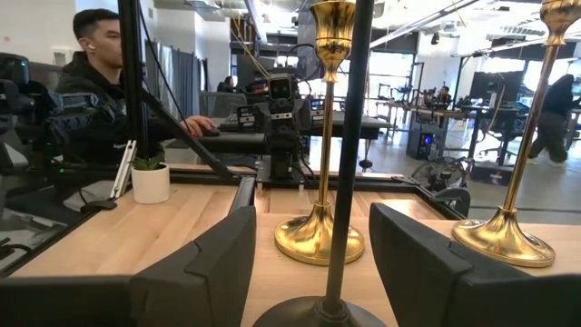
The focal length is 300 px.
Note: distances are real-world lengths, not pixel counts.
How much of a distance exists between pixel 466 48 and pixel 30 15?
6.895 meters

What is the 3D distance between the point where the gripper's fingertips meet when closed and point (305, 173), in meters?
0.707

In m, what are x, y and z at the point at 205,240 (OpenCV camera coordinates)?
(-0.021, 0.019, 0.074)

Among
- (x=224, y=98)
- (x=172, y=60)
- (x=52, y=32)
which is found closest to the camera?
(x=224, y=98)

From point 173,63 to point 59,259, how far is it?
5.819 metres

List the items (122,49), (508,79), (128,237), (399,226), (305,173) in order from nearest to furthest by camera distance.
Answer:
(399,226)
(128,237)
(122,49)
(305,173)
(508,79)

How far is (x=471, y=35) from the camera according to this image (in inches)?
189.14

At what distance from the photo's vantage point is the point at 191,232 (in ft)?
1.710

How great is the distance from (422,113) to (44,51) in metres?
6.198

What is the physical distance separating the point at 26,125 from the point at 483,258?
0.928 metres

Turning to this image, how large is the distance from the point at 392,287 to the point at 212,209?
563 millimetres

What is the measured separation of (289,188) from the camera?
2.510 feet

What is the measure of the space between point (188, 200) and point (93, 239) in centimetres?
20.8

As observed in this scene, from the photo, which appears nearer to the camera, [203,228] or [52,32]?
[203,228]

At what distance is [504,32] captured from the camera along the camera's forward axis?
15.403 ft

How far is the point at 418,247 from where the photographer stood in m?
0.074

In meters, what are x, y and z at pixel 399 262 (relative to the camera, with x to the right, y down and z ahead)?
(0.032, 0.028, 0.084)

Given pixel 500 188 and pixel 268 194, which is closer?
pixel 268 194

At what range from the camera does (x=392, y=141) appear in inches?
215.26

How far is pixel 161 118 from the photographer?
731mm

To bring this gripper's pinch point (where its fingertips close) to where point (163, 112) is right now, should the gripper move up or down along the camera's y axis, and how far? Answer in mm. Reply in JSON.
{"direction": "up", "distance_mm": 147}

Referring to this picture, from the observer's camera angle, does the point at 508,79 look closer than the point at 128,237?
No

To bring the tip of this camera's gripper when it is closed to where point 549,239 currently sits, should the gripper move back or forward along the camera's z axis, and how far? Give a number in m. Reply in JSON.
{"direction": "forward", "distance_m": 0.141}

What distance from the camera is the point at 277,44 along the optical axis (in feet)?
16.941

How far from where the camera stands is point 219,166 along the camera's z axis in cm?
75.4

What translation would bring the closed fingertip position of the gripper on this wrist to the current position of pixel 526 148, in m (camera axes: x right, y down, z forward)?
(0.167, -0.031, 0.108)

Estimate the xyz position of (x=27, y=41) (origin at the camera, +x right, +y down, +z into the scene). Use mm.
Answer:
(-4035, -1921, 4536)
